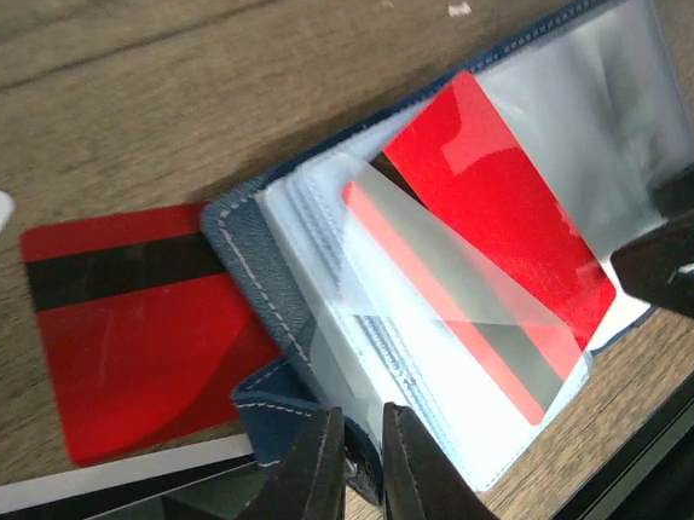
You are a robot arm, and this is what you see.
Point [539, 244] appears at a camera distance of 0.129 m.
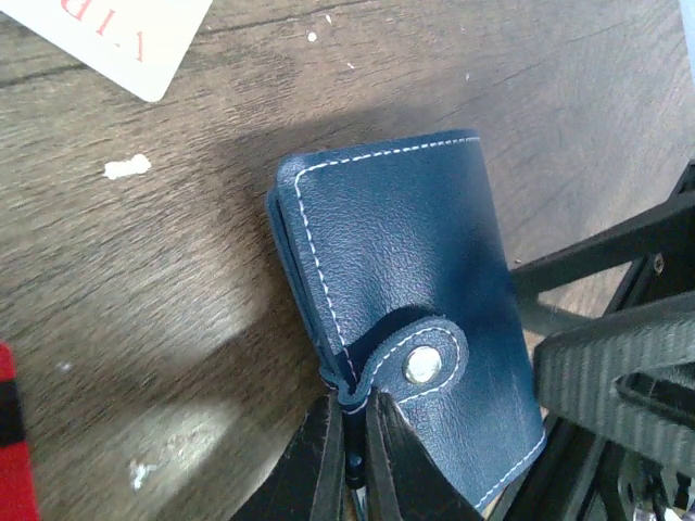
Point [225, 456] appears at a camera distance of 0.094 m.
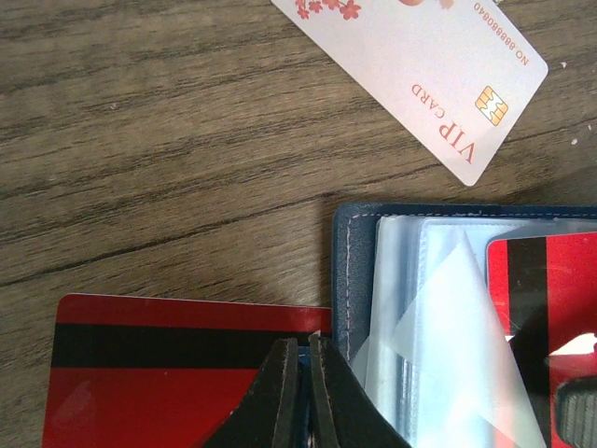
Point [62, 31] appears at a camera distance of 0.087 m.
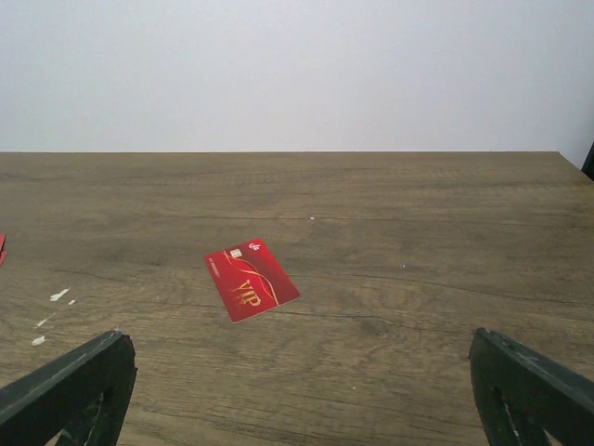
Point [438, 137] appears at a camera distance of 0.471 m.
